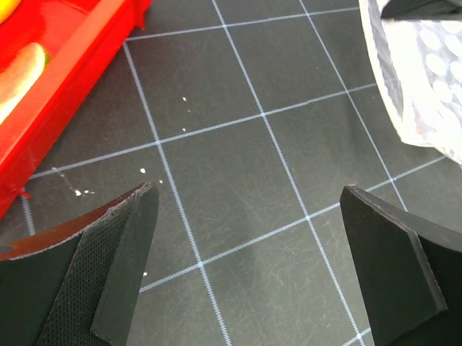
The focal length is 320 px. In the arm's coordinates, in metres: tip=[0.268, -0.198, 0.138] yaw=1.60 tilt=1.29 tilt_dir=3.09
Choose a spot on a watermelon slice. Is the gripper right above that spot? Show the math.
Watermelon slice: pixel (30, 61)
Spot straight below the gripper: (209, 234)
Offset right in the picture ≈ -0.144 m
Offset up in the picture ≈ 0.111 m
Picture right, in the arm's axes = (cos(yaw), sin(yaw)) = (cos(1.60), sin(1.60)) = (-0.029, 1.000)
Picture up, in the arm's axes = (-sin(yaw), cos(yaw)) = (-1.000, -0.029)
Move = offset right * picture right + offset up * picture up = -0.144 * (-0.029, 1.000) + 0.111 * (-1.000, -0.029) = (-0.107, -0.147) m
Target = tip + move = (0.268, -0.198) + (-0.107, -0.147) = (0.161, -0.345) m
Distance to move = sqrt((-0.107)^2 + (-0.147)^2) = 0.182 m
Lined up (within 0.02 m)? 0.182 >= 0.02, so no
